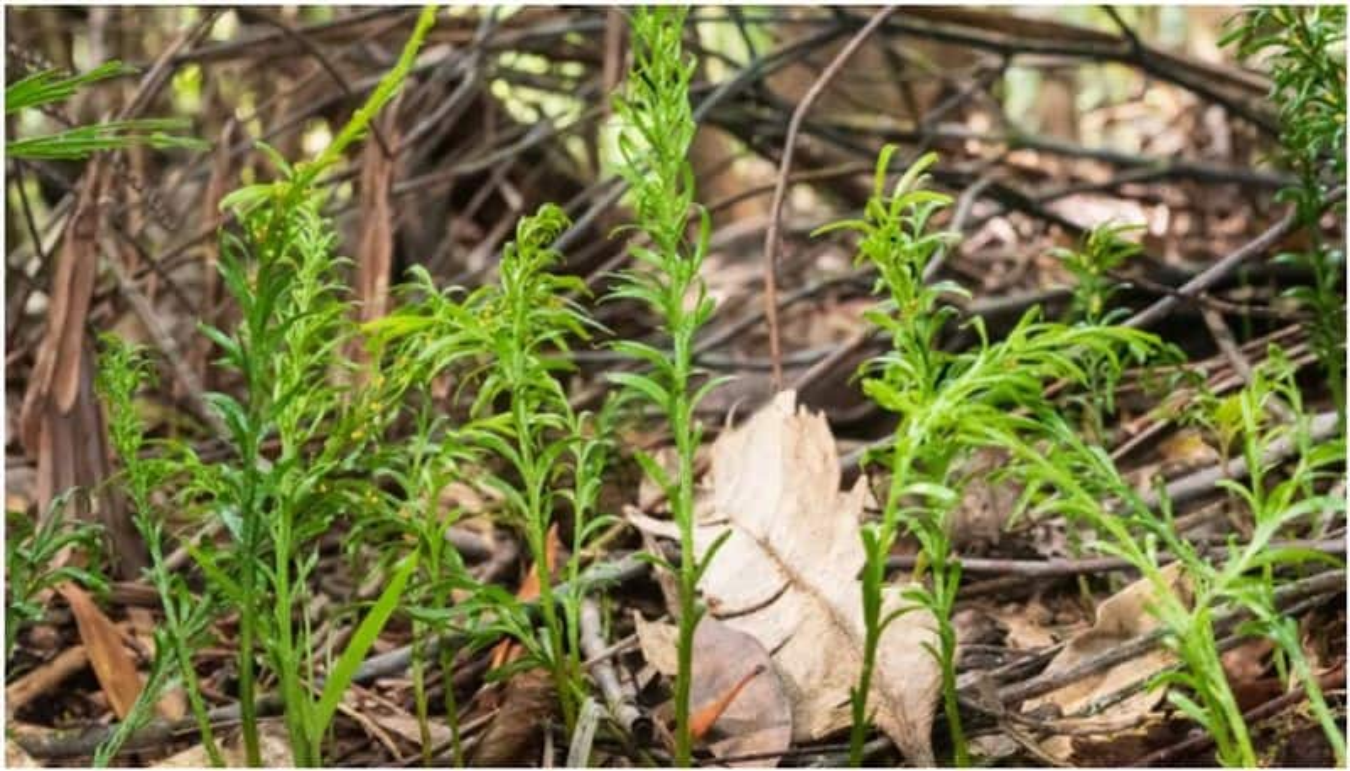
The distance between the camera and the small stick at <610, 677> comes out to 75cm.
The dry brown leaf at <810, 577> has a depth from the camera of 74cm.
